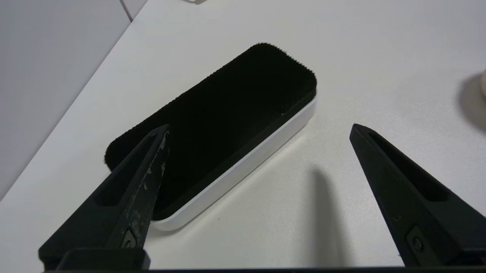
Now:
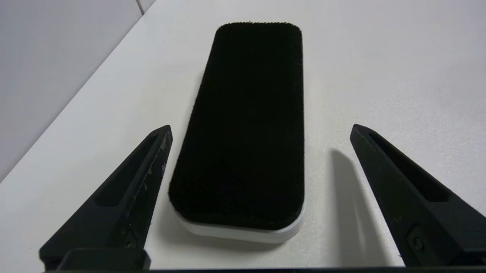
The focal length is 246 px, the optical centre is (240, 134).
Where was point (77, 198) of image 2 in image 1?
[78, 202]
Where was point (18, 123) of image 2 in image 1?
[21, 136]
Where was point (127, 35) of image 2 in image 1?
[117, 43]
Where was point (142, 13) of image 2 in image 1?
[130, 20]
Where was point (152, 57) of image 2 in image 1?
[141, 67]
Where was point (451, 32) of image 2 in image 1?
[419, 41]
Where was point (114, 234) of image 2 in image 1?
on the gripper
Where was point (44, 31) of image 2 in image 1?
[39, 50]
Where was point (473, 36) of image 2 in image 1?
[438, 45]
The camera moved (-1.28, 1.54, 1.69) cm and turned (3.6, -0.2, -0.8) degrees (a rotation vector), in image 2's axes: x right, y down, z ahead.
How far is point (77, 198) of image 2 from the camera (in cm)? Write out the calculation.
In image 1: (78, 202)
Lens distortion: small
Corrected for the turn = (78, 202) rotated by (-3.6, 0.2, 0.8) degrees = (75, 216)
Disparity in y = 216 - 198 = 18 px
Pixels from centre = 216 - 134 = 82 px
Depth = (focal length × move down - pixels from centre × move ahead) / disparity = (246 × 1.54 - 82 × 1.69) / 18 = (378.84 - 138.58) / 18 = 240.26 / 18 = 13.3 cm
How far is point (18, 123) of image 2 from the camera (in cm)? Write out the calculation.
In image 1: (21, 136)
Lens distortion: small
Corrected for the turn = (21, 136) rotated by (-3.6, 0.2, 0.8) degrees = (22, 148)
Disparity in y = 148 - 123 = 25 px
Pixels from centre = 148 - 134 = 14 px
Depth = (focal length × move down - pixels from centre × move ahead) / disparity = (246 × 1.54 - 14 × 1.69) / 25 = (378.84 - 23.66) / 25 = 355.18 / 25 = 14.2 cm
